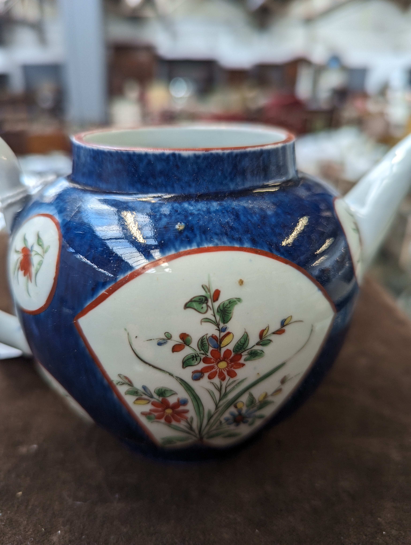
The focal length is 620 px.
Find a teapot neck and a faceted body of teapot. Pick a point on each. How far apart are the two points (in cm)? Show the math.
Teapot neck: pixel (182, 168), depth: about 18.8 cm
Faceted body of teapot: pixel (184, 303), depth: about 17.7 cm
Offset in the image plane: about 4.1 cm
Depth offset = 18.8 - 17.7 = 1.1 cm
Straight-line distance = sqrt(offset in the image plane^2 + depth offset^2) = sqrt(4.1^2 + 1.1^2) = 4.2 cm
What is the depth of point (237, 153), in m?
0.190
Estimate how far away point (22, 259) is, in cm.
20.0
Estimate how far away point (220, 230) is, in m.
0.181
